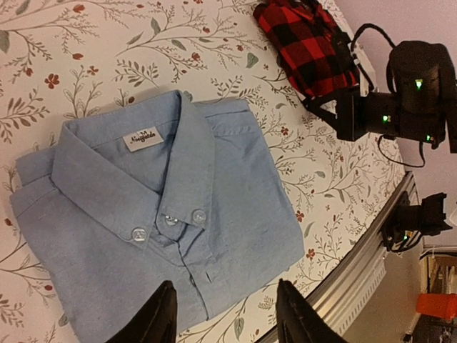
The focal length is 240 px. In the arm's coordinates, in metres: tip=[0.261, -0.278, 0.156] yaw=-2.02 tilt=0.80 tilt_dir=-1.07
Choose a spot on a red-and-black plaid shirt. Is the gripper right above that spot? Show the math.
Red-and-black plaid shirt: pixel (307, 43)
Spot straight below the gripper: (156, 251)
Error right in the picture: about 0.208 m
Error up in the picture: about 0.287 m
Picture right, in the arm's axes = (cos(yaw), sin(yaw)) = (cos(-2.02), sin(-2.02)) = (-0.434, -0.901)
Picture up, in the arm's axes = (-sin(yaw), cos(yaw)) = (0.901, -0.434)
Move = error right * picture right + error up * picture up = 0.208 * (-0.434, -0.901) + 0.287 * (0.901, -0.434) = (0.168, -0.312) m
New position = tip + move = (0.261, -0.278) + (0.168, -0.312) = (0.429, -0.590) m
Distance to move = sqrt(0.168^2 + (-0.312)^2) = 0.354 m
Lined up (within 0.02 m)? 0.354 >= 0.02, so no
